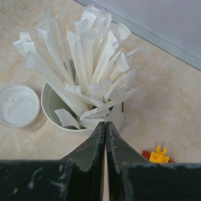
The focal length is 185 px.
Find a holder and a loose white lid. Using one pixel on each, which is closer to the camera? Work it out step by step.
Holder: at (51, 101), depth ≈ 25.6 cm
Loose white lid: at (15, 105), depth ≈ 38.6 cm
Depths: 25.6 < 38.6
Answer: holder
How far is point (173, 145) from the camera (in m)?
0.35
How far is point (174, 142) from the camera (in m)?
0.35
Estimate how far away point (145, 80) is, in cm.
39.7
